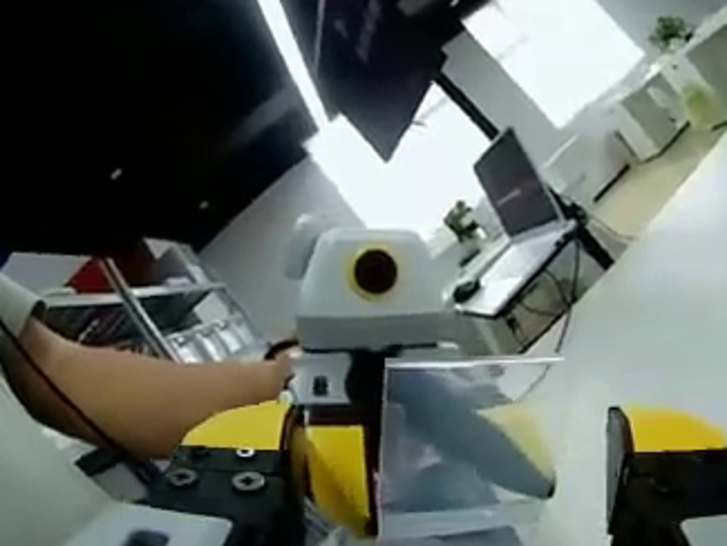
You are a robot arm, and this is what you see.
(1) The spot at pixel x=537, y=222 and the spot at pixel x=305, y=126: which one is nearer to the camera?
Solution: spot at pixel x=537, y=222
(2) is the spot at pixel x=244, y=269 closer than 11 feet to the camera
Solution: No.
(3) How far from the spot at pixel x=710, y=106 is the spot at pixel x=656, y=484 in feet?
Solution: 14
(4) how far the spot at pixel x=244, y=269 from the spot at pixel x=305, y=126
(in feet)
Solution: 5
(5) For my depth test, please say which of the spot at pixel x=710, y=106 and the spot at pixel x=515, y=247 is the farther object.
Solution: spot at pixel x=710, y=106
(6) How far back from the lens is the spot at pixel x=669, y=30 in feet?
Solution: 11
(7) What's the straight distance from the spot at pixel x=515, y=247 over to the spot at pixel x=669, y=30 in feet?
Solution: 13
